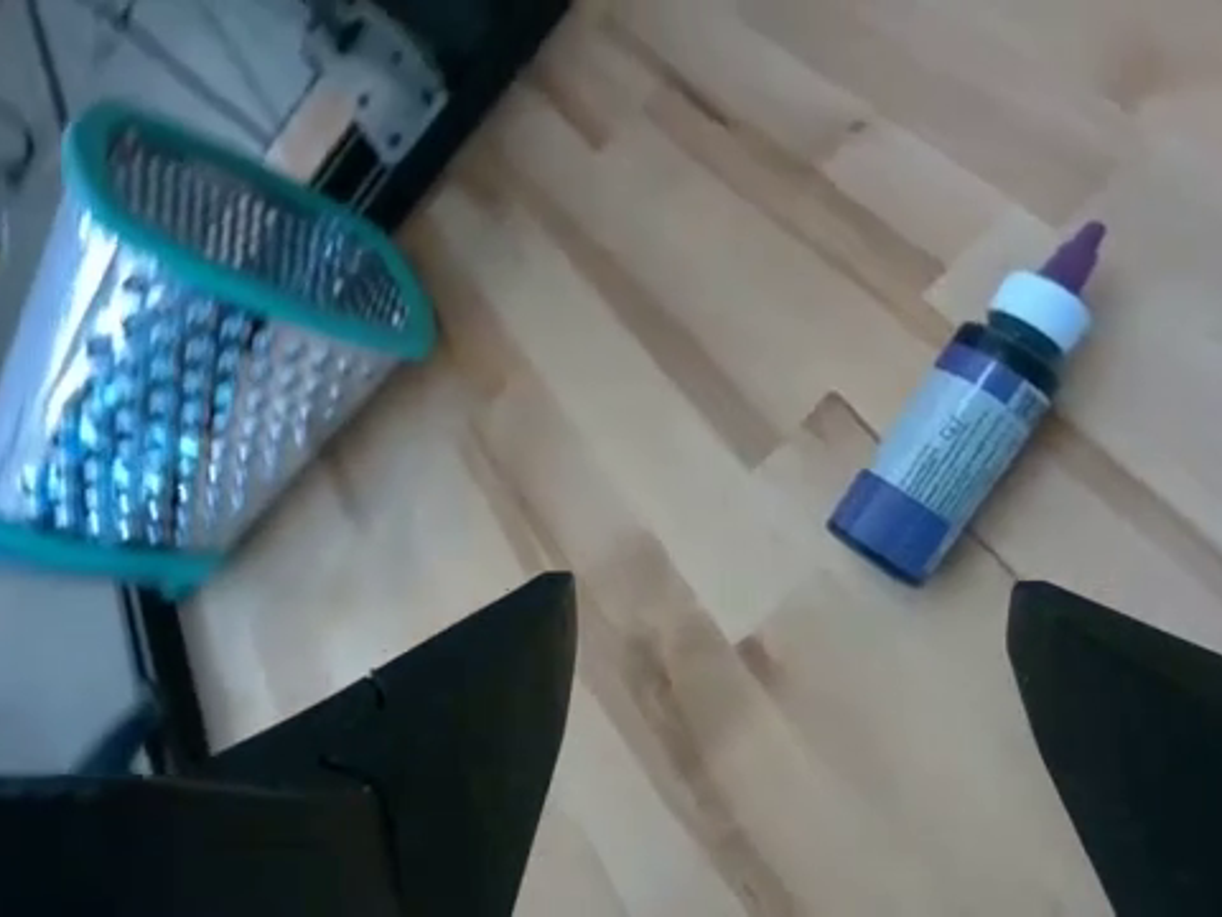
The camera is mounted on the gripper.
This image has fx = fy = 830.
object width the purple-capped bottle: 3.4 cm
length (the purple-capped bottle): 12.1 cm
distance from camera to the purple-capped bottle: 23.4 cm
